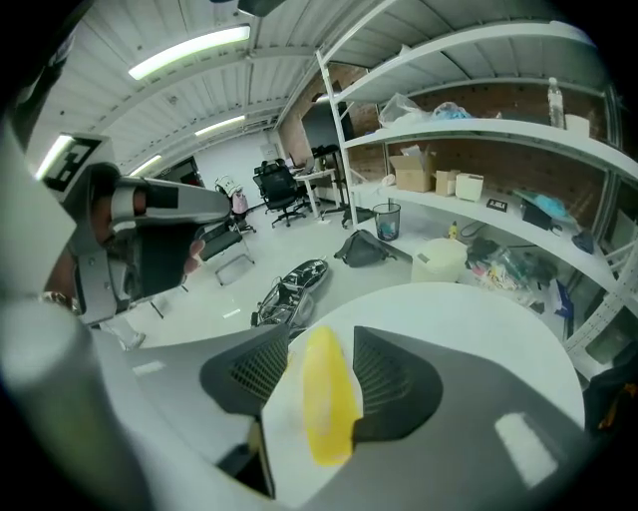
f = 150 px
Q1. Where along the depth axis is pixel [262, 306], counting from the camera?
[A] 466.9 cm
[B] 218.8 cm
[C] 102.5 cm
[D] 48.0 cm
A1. [C] 102.5 cm

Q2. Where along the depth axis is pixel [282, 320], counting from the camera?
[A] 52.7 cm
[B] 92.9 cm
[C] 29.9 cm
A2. [B] 92.9 cm

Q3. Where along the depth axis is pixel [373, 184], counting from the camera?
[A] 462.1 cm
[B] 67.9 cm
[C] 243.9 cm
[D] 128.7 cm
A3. [D] 128.7 cm

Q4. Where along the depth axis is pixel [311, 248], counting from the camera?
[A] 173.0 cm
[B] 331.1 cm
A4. [A] 173.0 cm

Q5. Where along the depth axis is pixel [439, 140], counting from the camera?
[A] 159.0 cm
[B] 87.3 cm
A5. [B] 87.3 cm

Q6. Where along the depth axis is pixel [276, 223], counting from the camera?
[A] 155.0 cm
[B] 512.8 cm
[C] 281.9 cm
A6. [C] 281.9 cm

